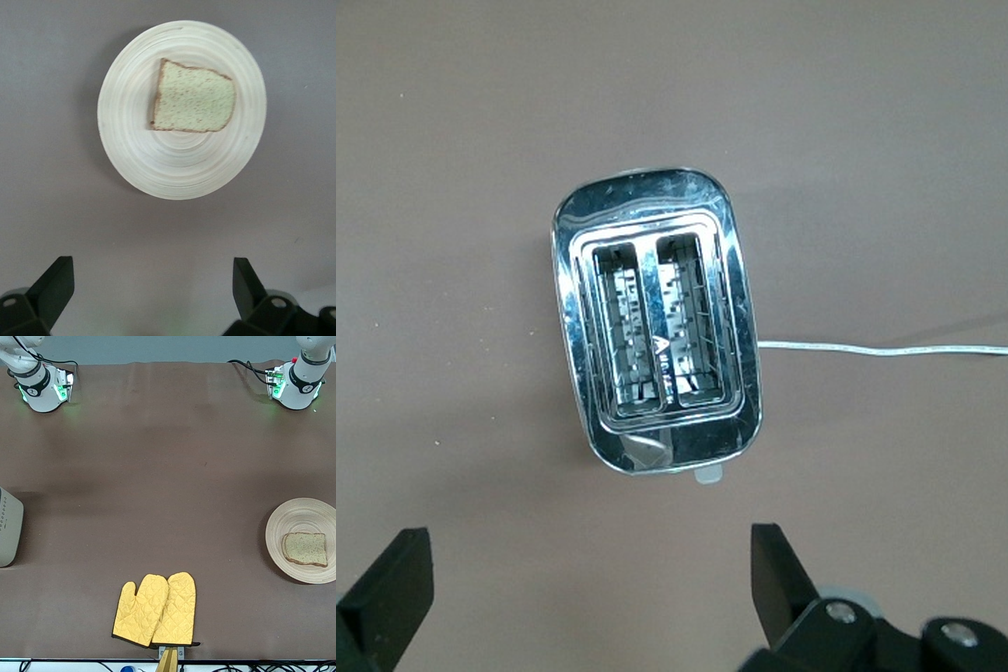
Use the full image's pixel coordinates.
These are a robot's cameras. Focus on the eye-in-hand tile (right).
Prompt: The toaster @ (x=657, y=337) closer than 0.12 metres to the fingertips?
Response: nope

